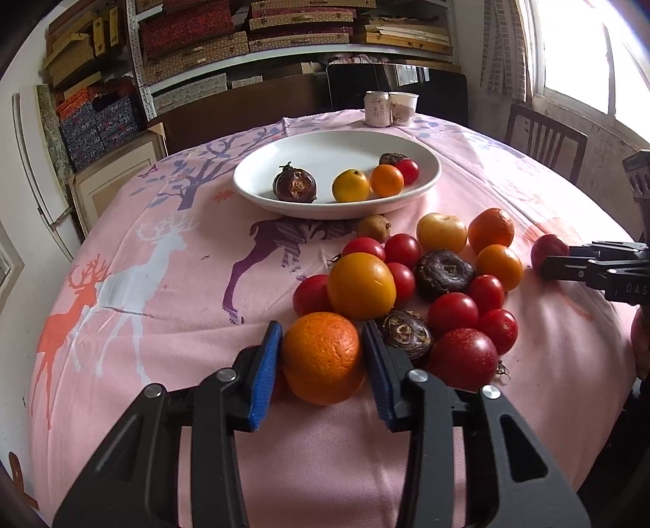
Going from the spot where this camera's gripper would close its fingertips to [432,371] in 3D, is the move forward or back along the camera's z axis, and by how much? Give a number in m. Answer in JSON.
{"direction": "back", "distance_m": 0.021}

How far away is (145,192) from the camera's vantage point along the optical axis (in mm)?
392

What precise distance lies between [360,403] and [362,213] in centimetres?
15.2

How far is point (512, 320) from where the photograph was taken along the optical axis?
11.2 centimetres

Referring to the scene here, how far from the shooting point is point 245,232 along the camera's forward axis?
0.25 meters

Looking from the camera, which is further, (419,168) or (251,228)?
(419,168)

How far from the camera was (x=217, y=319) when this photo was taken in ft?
0.56

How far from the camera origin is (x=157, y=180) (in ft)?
1.45

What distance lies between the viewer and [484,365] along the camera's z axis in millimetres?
92

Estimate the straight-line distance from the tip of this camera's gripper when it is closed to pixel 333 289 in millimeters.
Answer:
24

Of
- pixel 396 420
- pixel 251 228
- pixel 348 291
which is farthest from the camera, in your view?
pixel 251 228

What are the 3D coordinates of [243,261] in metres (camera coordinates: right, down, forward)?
(-0.070, -0.006, 0.215)

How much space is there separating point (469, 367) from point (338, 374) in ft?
0.20

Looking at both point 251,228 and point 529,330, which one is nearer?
point 529,330

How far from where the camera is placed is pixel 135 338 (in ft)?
0.51

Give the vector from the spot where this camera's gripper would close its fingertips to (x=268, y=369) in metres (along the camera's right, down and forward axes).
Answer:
(-0.020, 0.004, -0.041)

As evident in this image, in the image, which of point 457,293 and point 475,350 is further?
point 457,293

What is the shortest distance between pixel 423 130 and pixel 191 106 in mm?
1102

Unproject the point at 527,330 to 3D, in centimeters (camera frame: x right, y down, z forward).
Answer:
(14.7, 4.4, 12.9)

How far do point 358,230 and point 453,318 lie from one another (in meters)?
0.11

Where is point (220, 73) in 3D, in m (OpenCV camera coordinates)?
(-0.518, -0.995, 0.912)

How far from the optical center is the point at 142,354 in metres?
0.15

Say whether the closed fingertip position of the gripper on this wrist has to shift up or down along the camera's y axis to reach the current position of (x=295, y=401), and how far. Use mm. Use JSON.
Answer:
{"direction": "down", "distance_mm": 38}

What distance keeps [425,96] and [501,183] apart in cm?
127.2

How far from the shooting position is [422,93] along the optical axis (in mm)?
1113

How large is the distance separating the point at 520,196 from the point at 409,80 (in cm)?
126.0

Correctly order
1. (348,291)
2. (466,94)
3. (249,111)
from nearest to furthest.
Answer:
(348,291)
(249,111)
(466,94)
